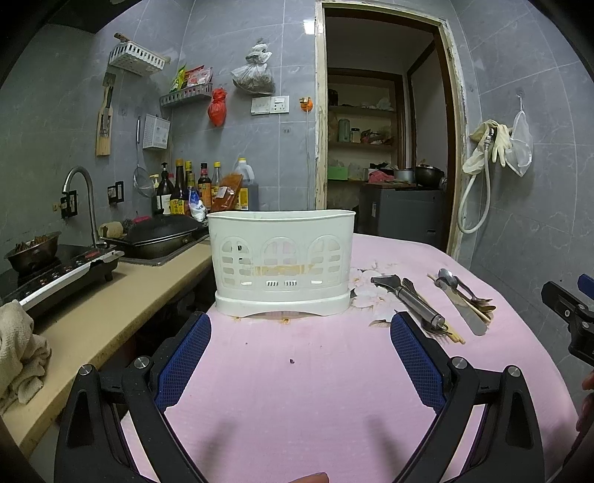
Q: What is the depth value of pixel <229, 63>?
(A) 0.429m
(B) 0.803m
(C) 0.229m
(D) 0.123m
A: (B) 0.803m
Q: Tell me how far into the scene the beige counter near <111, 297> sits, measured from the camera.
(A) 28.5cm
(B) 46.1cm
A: (A) 28.5cm
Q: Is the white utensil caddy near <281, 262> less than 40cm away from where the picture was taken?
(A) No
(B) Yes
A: (B) Yes
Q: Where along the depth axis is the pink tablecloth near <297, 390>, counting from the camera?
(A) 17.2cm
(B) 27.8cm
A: (A) 17.2cm
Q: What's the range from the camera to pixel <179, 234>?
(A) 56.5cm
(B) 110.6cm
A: (A) 56.5cm
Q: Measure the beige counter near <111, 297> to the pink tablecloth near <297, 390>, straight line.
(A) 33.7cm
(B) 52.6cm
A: (A) 33.7cm
